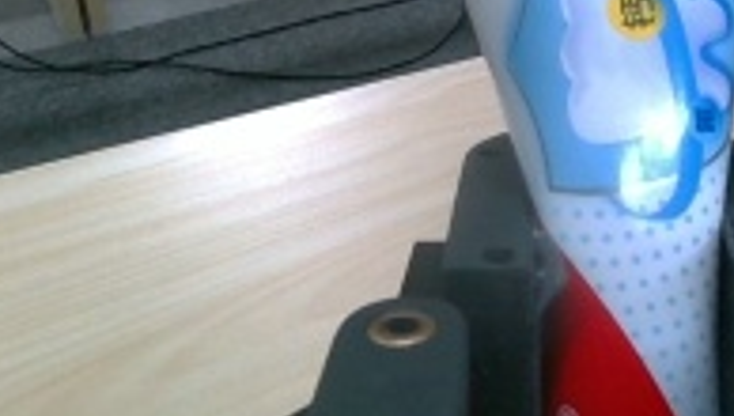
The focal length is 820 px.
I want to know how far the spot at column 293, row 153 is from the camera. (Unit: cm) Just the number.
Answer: 36.2
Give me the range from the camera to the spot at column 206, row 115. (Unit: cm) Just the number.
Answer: 142.6
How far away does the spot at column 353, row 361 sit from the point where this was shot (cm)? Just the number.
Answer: 6.9
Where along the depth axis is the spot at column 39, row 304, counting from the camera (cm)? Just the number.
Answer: 30.6
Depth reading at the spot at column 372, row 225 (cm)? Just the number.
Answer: 33.5
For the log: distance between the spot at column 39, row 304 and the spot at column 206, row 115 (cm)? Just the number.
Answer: 114.6
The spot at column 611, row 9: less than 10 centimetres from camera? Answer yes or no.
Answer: yes
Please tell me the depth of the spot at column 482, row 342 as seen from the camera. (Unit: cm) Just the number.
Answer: 7.8
